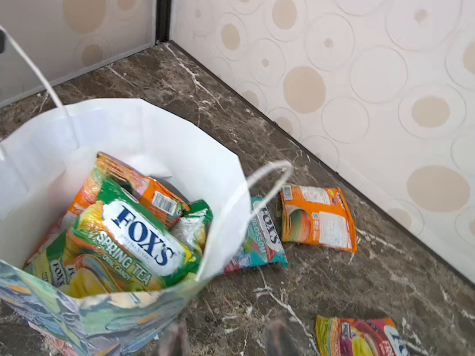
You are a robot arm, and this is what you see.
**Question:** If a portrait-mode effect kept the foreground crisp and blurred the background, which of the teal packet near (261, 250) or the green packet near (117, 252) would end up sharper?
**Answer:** the green packet

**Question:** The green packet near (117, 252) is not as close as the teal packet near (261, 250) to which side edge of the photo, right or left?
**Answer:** right

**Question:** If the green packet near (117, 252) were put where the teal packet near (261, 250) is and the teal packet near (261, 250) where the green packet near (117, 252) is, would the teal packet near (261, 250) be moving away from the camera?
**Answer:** no

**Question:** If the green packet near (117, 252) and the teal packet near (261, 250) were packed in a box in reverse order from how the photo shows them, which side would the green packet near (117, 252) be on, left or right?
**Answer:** right

